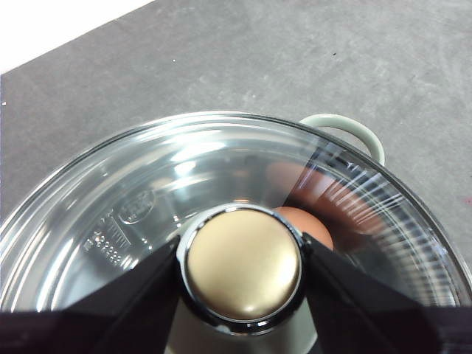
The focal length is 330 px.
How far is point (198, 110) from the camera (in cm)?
41.5
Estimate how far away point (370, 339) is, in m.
0.079
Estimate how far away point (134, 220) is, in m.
0.213
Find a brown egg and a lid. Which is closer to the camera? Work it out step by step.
Brown egg: pixel (297, 217), depth ~ 23.7 cm
Lid: pixel (110, 208), depth ~ 20.2 cm
Depths: 20.2 < 23.7
Closer to the camera: lid
